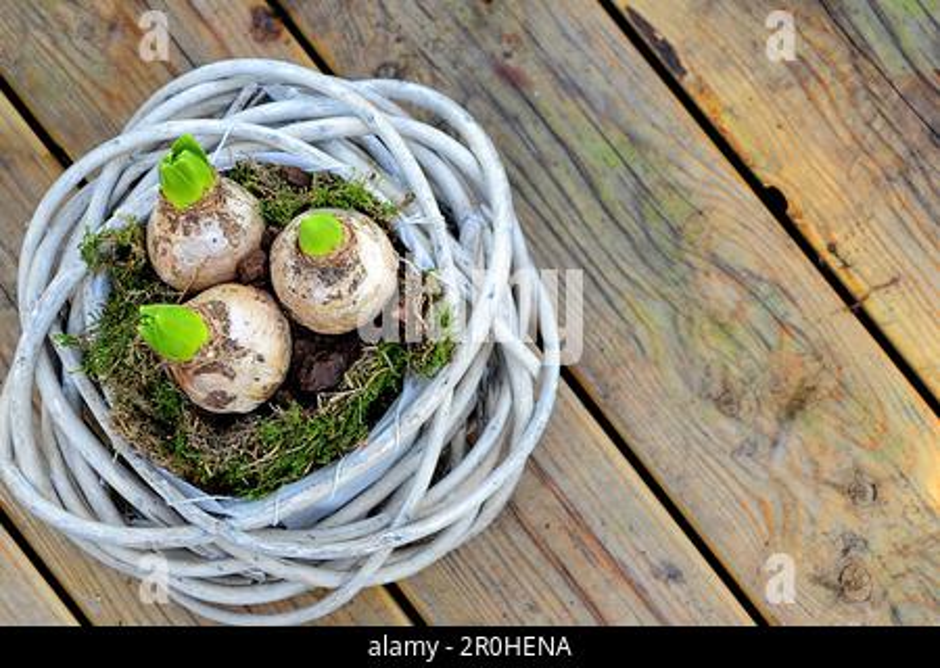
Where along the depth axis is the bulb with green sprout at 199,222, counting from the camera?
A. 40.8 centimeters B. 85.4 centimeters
B

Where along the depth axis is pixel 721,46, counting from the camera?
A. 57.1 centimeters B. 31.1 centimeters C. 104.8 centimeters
C

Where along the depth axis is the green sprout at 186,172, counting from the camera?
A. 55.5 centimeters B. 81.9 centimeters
B

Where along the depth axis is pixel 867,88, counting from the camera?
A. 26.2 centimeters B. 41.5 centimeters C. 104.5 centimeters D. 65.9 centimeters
C

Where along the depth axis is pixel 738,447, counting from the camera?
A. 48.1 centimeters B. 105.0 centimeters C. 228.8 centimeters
B

